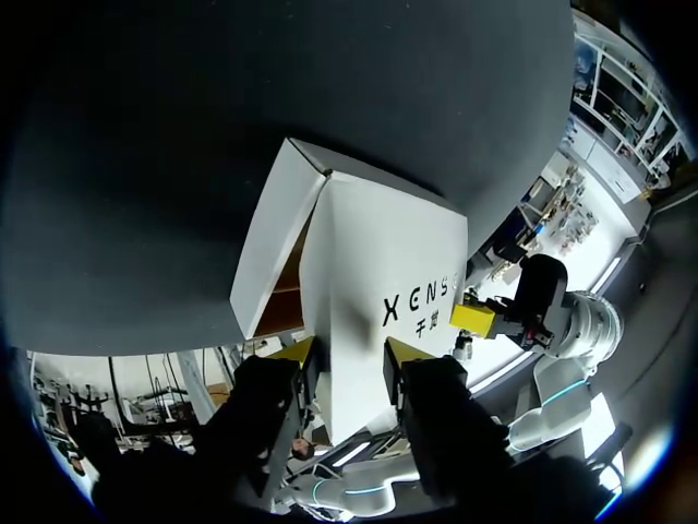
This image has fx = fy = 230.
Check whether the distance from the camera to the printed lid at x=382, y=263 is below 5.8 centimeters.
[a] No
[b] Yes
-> [a] No
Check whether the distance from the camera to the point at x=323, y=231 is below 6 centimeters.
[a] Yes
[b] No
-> [b] No
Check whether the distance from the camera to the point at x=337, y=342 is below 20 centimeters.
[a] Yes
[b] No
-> [a] Yes
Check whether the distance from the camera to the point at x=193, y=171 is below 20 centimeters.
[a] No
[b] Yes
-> [b] Yes
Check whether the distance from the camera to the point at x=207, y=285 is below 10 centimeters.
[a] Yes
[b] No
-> [b] No
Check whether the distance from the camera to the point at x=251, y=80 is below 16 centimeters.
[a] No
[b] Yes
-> [b] Yes
